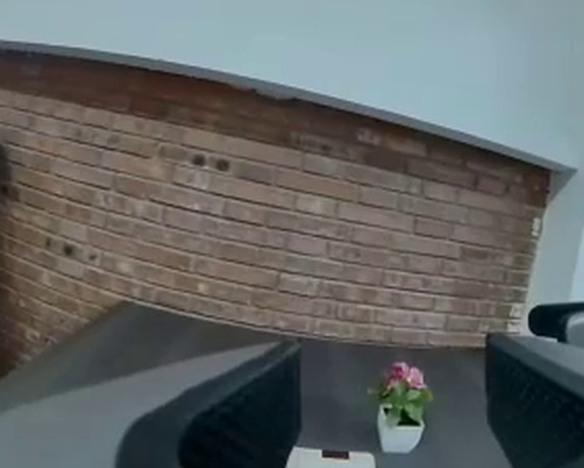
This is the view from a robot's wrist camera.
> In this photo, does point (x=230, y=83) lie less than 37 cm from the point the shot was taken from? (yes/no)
no
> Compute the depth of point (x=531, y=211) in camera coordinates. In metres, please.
0.832
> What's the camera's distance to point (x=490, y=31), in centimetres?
64.3
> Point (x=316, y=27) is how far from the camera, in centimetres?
69.2
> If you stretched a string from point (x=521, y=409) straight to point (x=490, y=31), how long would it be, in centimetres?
98.3
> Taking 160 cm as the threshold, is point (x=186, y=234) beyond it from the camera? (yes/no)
no
